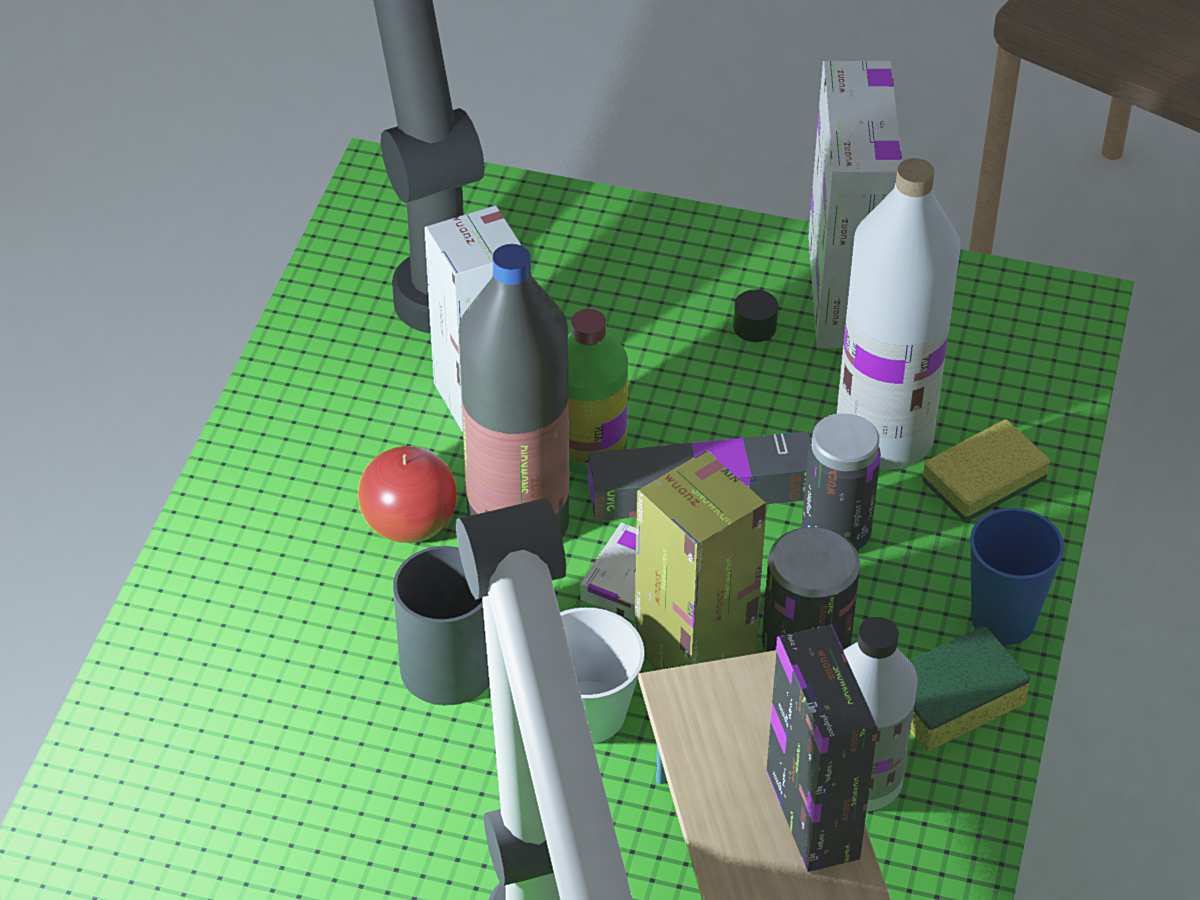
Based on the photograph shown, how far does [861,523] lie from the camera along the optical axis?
2.272 m

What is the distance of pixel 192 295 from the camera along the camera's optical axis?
133.66 inches

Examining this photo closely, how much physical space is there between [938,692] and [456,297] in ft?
1.718

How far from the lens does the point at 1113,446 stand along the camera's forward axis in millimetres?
3224

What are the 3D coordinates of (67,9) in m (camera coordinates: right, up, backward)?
(-0.752, 0.622, -3.789)

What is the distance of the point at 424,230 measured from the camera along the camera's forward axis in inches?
94.82

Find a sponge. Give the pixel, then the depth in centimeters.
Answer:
[964, 687], 216.1 centimeters

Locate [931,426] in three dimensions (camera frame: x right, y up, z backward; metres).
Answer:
(0.291, 0.021, -2.357)

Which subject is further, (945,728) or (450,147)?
(450,147)

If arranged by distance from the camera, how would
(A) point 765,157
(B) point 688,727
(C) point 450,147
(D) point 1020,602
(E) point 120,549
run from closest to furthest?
(B) point 688,727
(D) point 1020,602
(C) point 450,147
(E) point 120,549
(A) point 765,157

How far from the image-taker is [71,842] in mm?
2097

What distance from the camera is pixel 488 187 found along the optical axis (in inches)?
103.18

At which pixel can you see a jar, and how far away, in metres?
(842, 477), 2.224 metres

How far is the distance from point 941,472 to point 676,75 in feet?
4.844

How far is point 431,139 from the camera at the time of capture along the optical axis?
7.680 feet

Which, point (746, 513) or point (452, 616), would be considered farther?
point (452, 616)

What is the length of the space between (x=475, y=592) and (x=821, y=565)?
0.465 meters

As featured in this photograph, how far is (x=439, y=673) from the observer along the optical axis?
2.159 m

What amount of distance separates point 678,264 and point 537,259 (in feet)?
0.440
